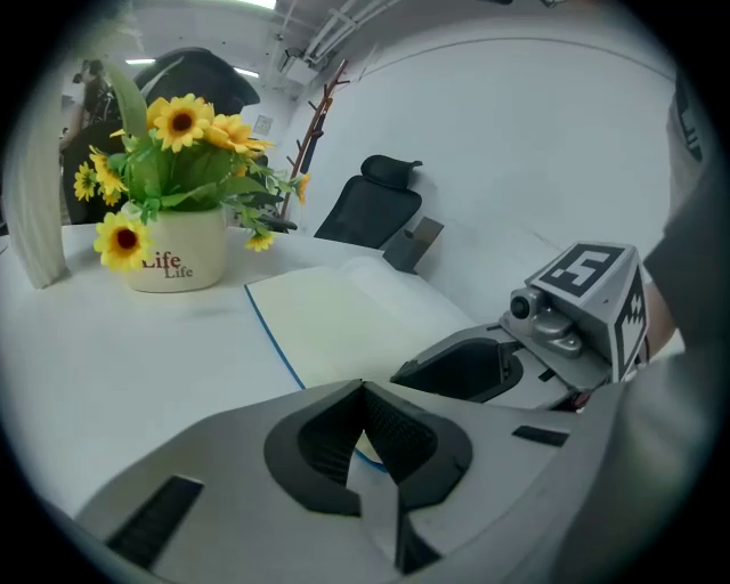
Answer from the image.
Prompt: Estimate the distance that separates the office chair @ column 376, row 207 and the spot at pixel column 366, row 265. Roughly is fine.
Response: Around 19 in.

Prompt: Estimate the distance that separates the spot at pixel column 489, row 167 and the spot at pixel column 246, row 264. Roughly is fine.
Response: Around 31 in.

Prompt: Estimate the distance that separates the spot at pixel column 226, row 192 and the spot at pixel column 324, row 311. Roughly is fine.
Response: Around 6 in.

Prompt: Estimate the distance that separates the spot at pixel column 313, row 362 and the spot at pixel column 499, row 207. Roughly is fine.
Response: Around 27 in.

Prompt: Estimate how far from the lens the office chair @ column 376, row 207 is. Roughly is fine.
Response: Around 29 in.

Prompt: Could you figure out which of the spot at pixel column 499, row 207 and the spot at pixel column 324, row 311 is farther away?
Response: The spot at pixel column 499, row 207.

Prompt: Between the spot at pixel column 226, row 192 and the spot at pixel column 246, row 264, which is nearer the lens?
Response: The spot at pixel column 226, row 192.

